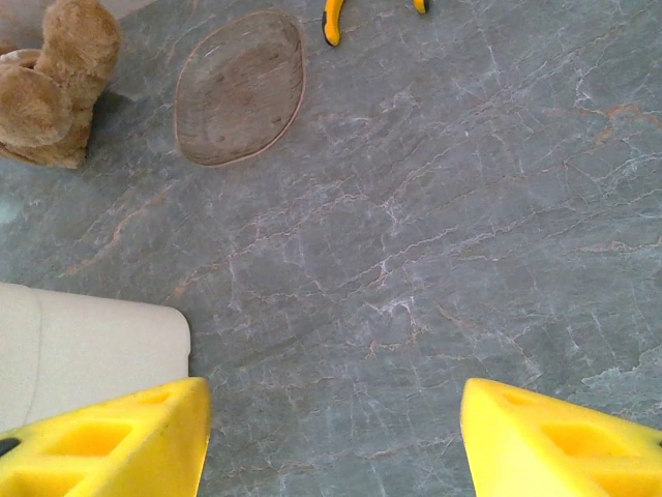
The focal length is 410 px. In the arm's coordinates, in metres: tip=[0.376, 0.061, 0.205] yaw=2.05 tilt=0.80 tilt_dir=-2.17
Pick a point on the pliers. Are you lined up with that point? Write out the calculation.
Pliers: at (331, 21)
Spot straight below the gripper: (465, 361)
Gap right in the picture ≈ -0.084 m
Gap up in the picture ≈ 0.270 m
Picture right, in the arm's axes = (cos(yaw), sin(yaw)) = (cos(2.05), sin(2.05)) = (-0.461, 0.887)
Picture up, in the arm's axes = (-sin(yaw), cos(yaw)) = (-0.887, -0.461)
Move = gap right · picture right + gap up · picture up = -0.084 · (-0.461, 0.887) + 0.270 · (-0.887, -0.461) = (-0.201, -0.199) m
Target = tip + move = (0.376, 0.061) + (-0.201, -0.199) = (0.175, -0.138) m
Length of the move = √((-0.201)² + (-0.199)²) = 0.283 m
Lined up (within 0.02 m)? 0.283 ≥ 0.02, so no
